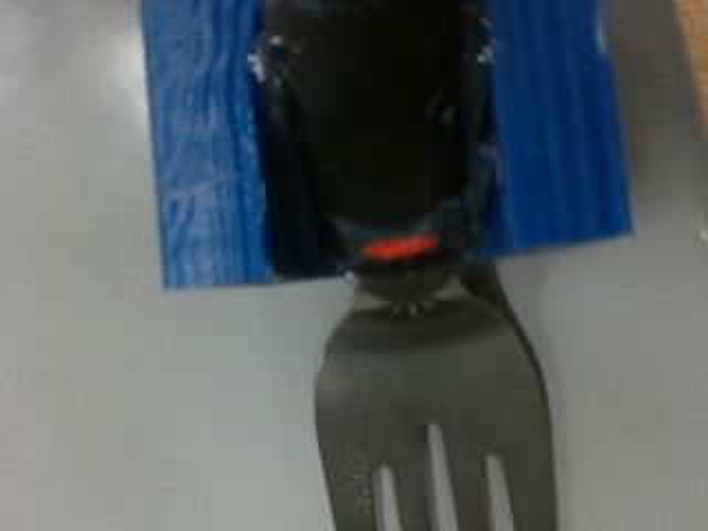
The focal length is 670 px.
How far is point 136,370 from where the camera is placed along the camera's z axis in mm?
130

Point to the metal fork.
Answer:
(432, 421)

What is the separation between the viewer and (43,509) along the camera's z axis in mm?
139

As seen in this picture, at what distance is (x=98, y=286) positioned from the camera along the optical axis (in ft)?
0.414

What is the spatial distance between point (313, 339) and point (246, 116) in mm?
61

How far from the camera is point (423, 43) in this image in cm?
7.0

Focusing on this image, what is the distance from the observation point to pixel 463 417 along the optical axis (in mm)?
127

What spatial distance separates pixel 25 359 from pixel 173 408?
0.030 metres

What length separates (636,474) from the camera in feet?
0.421

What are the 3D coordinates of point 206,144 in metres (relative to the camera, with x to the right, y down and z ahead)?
(-0.017, -0.013, 0.073)

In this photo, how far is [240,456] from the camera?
13.3cm

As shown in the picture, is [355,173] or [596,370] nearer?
[355,173]

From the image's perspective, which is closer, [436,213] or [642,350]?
[436,213]

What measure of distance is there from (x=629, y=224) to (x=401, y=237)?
0.087ft

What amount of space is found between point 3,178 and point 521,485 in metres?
0.111

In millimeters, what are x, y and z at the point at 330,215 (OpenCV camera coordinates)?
(-4, -6, 83)

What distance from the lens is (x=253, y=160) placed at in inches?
2.89
